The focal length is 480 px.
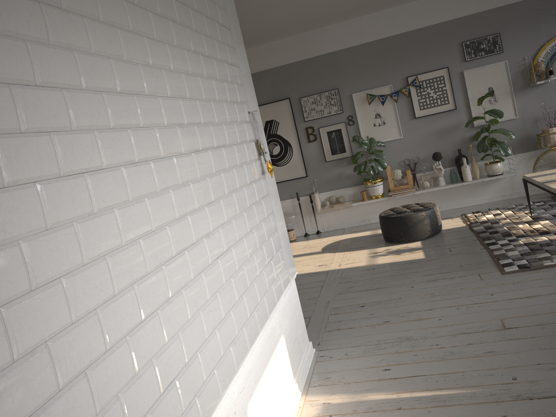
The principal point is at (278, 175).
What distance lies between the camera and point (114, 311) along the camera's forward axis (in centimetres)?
134

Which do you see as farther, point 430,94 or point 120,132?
point 430,94

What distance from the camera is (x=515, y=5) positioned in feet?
21.3

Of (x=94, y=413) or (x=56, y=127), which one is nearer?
(x=94, y=413)

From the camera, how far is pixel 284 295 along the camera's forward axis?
3024 mm

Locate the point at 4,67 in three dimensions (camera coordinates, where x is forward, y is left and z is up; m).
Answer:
(1.13, 0.64, 0.26)

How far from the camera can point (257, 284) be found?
2537 millimetres

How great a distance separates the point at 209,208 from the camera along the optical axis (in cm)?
213

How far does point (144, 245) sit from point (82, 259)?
0.31m

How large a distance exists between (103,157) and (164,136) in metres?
0.43

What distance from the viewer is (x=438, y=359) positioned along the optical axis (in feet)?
9.68

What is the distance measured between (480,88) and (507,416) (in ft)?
17.3

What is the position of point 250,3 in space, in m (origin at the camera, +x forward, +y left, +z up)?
(5.07, 0.29, 1.82)

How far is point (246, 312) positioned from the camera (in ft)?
7.56

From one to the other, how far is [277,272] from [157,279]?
1429 millimetres

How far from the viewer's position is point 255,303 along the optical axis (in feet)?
8.03

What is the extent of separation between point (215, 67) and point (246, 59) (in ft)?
2.28

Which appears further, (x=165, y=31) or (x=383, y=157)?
(x=383, y=157)

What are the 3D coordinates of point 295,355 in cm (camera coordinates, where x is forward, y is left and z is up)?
(303, -11, -114)

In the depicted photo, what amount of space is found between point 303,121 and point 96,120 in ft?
19.6

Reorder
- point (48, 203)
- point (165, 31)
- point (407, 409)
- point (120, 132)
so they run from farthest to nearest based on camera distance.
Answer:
1. point (407, 409)
2. point (165, 31)
3. point (120, 132)
4. point (48, 203)

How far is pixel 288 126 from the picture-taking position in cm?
735

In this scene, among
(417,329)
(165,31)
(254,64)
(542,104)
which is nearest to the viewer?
(165,31)
